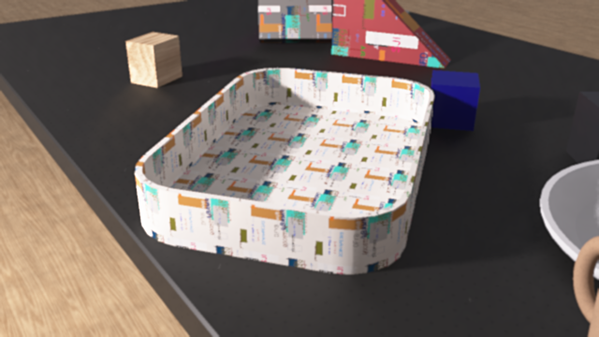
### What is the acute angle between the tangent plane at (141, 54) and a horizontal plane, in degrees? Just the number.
90

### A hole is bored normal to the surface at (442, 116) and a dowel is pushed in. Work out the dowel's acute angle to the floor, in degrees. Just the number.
0

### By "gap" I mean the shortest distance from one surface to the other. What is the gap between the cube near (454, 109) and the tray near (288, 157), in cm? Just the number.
0.4

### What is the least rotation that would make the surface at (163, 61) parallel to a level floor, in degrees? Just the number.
90

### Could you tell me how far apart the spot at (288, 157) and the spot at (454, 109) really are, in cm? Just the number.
17.8

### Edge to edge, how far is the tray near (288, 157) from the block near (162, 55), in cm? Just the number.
13.5

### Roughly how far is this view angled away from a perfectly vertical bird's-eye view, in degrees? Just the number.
63

